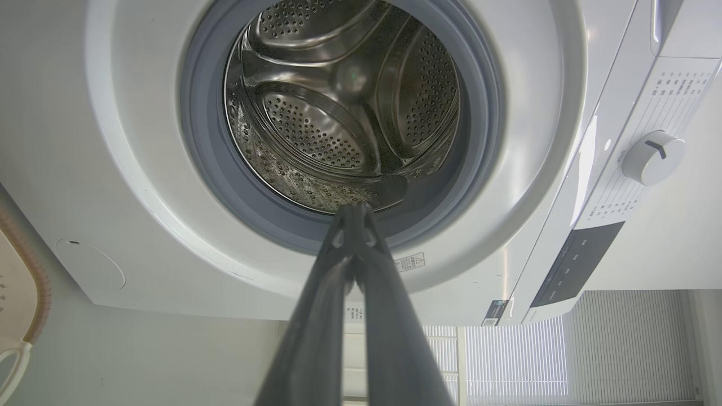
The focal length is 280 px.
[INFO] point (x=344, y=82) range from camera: 62.3 centimetres
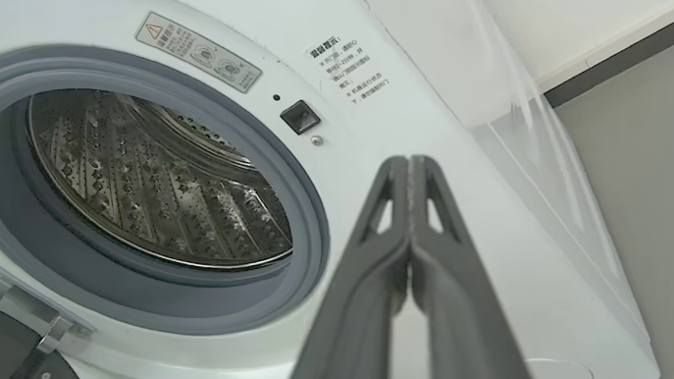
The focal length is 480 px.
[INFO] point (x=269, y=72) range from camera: 33.7 centimetres
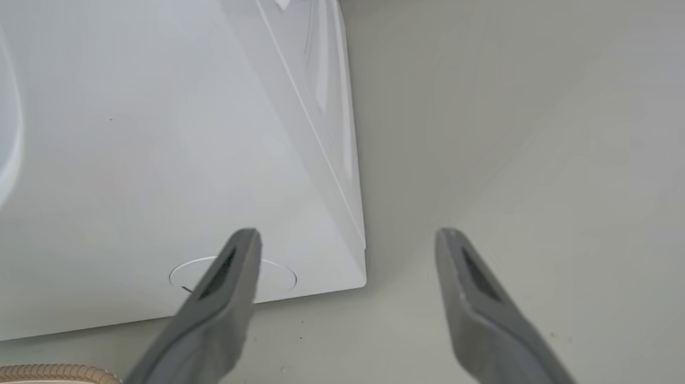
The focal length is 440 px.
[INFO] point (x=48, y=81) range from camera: 20.9 centimetres
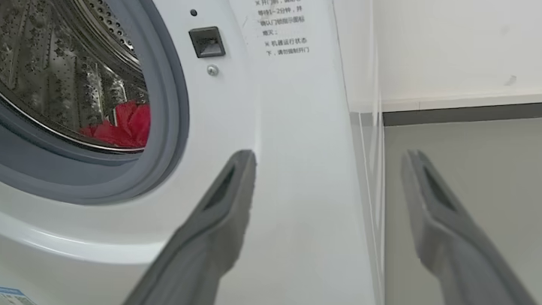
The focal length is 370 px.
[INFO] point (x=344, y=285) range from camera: 40.1 centimetres
